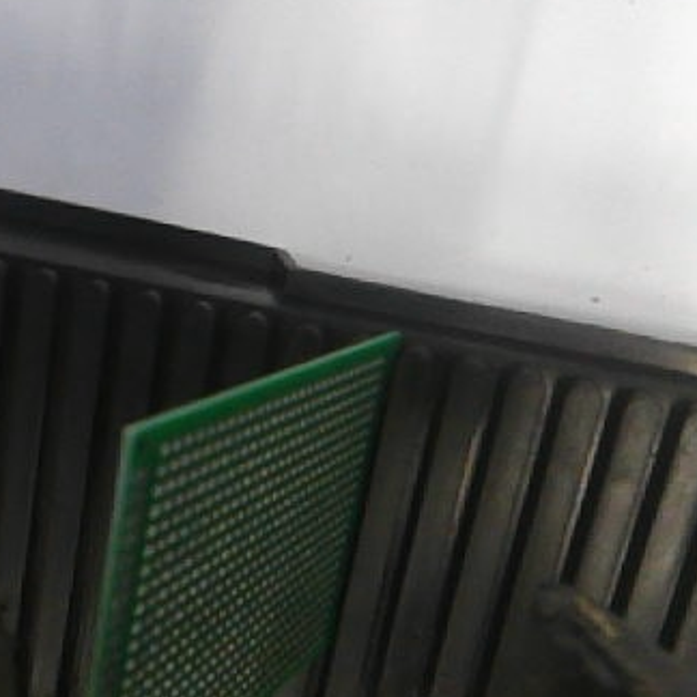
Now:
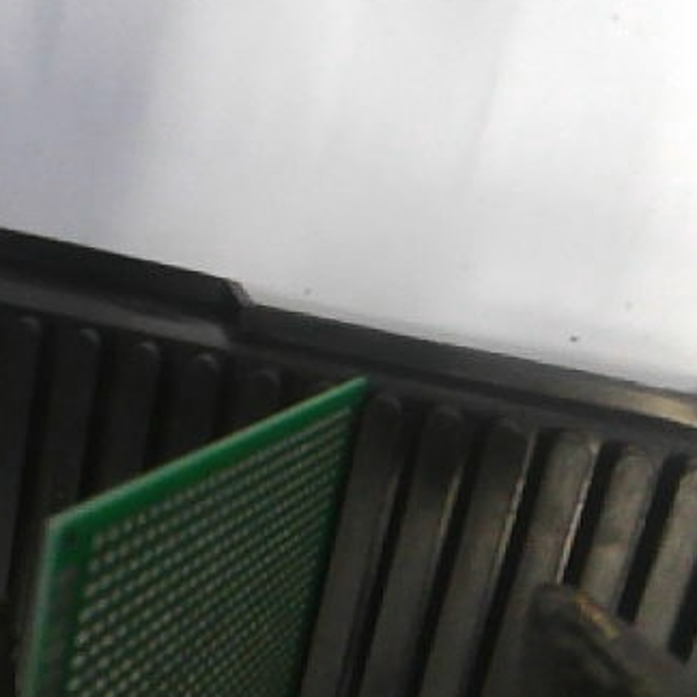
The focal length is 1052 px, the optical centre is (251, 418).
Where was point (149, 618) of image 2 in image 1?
[207, 524]
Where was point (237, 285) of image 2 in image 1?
[285, 252]
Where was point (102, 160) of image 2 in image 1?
[162, 141]
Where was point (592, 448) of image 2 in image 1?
[605, 394]
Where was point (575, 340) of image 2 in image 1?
[597, 301]
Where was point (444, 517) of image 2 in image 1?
[470, 457]
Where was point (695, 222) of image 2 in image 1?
out of view
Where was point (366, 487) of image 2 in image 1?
[400, 430]
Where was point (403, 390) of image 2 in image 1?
[433, 342]
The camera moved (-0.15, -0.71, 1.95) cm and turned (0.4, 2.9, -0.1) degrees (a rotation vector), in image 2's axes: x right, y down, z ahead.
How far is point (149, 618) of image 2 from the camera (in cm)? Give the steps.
In image 1: (207, 524)
Lens distortion: small
Corrected for the turn = (207, 524) rotated by (-0.4, -2.9, 0.1) degrees = (153, 532)
Disparity in y = 532 - 618 = -86 px
Pixels from centre = 532 - 418 = 114 px
Depth = (focal length * move down - pixels from centre * move ahead) / disparity = (1052 * (-0.71) - 114 * 1.95) / (-86) = (-746.92 - 222.3) / (-86) = -969.22 / (-86) = 11.3 cm
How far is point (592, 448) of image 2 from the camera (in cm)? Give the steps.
In image 1: (605, 394)
Lens distortion: small
Corrected for the turn = (605, 394) rotated by (-0.4, -2.9, 0.1) degrees = (547, 402)
Disparity in y = 402 - 448 = -46 px
Pixels from centre = 402 - 418 = -16 px
Depth = (focal length * move down - pixels from centre * move ahead) / disparity = (1052 * (-0.71) - (-16) * 1.95) / (-46) = (-746.92 - (-31.2)) / (-46) = -715.72 / (-46) = 15.6 cm
